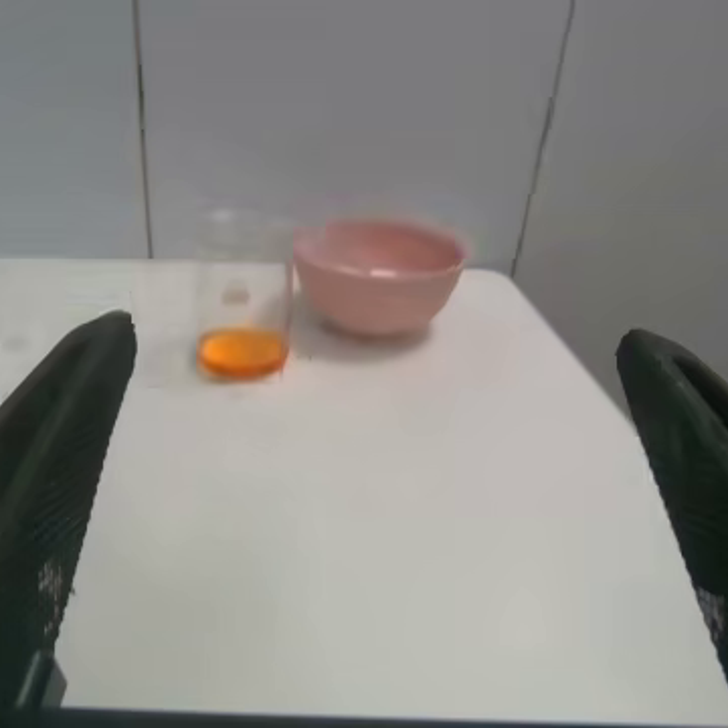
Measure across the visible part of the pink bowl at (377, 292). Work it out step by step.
Physical span ~ 12.5 cm
Opposite edges: (300, 278), (458, 278)
Span in the image = 458 - 300 = 158 px
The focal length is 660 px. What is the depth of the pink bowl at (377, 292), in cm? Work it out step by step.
Distance = focal length * physical span / span in the image = 660 * 12.5 / 158 = 52.2 cm
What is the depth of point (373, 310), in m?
0.518
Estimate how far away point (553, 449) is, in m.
0.440
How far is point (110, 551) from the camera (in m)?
0.340
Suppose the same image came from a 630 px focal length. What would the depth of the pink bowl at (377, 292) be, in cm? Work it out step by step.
Distance = focal length * physical span / span in the image = 630 * 12.5 / 158 = 49.8 cm
